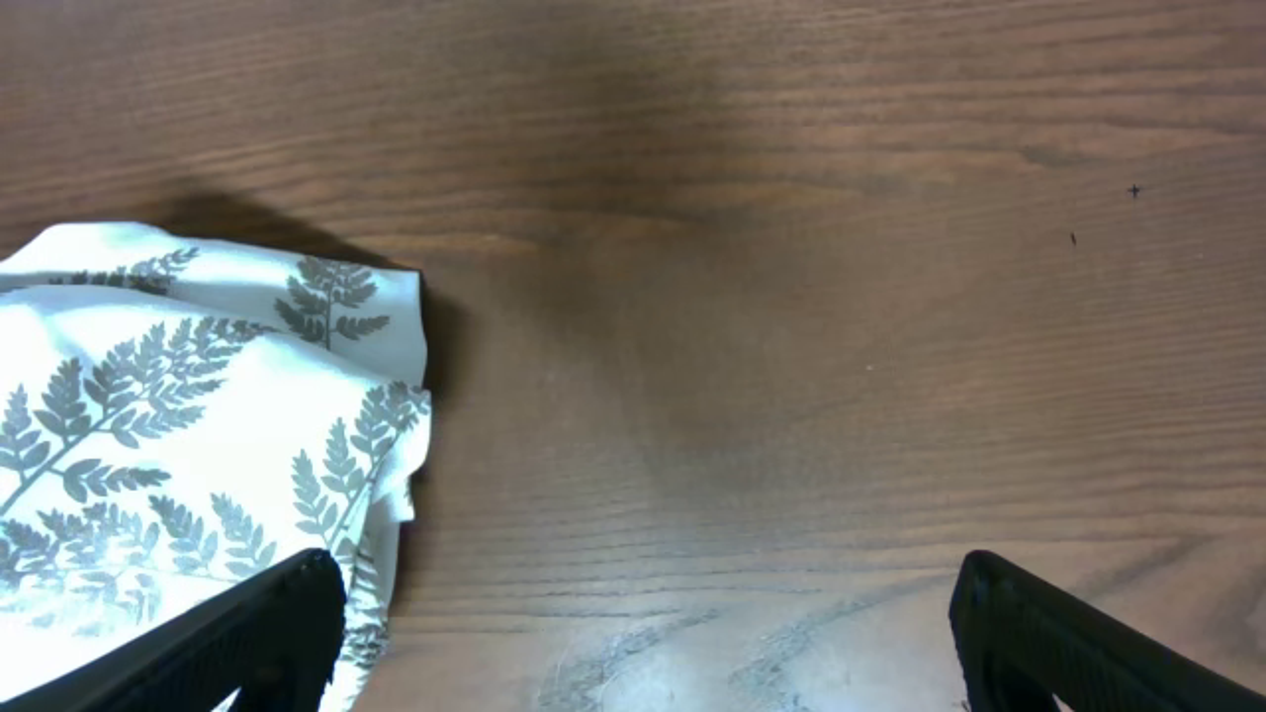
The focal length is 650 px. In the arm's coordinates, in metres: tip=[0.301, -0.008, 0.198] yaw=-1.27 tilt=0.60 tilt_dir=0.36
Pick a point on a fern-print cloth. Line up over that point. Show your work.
Fern-print cloth: pixel (218, 402)
Where the gripper would land: (654, 491)
Offset right in the picture ≈ -0.143 m
Offset up in the picture ≈ 0.034 m
Picture right, in the arm's axes = (cos(yaw), sin(yaw)) = (cos(-1.27), sin(-1.27)) = (0.296, -0.955)
Picture up, in the arm's axes = (-sin(yaw), cos(yaw)) = (0.955, 0.296)
Move = offset right × picture right + offset up × picture up = -0.143 × (0.296, -0.955) + 0.034 × (0.955, 0.296) = (-0.010, 0.147) m
New position = tip + move = (0.301, -0.008) + (-0.010, 0.147) = (0.291, 0.139) m
Length of the move = √((-0.010)² + 0.147²) = 0.147 m
Lined up before moving (within 0.02 m)? 0.147 ≥ 0.02, so no
